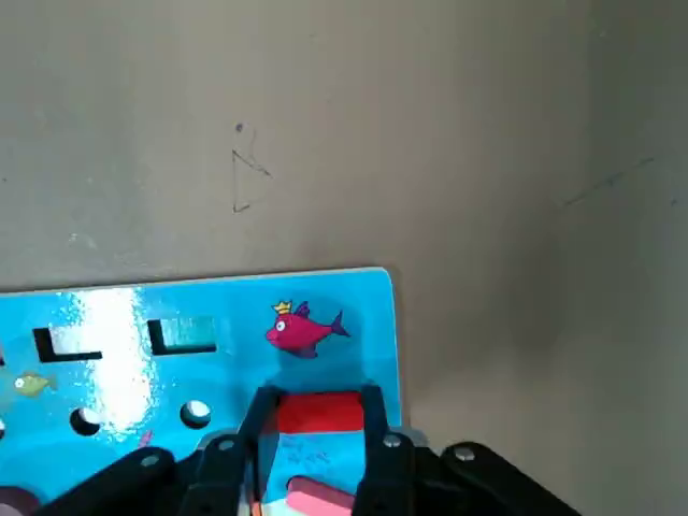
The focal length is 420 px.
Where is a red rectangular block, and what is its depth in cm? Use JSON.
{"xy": [324, 413], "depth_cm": 15.4}
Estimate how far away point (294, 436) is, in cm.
16.6
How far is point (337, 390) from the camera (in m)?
0.162
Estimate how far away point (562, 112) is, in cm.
14.5
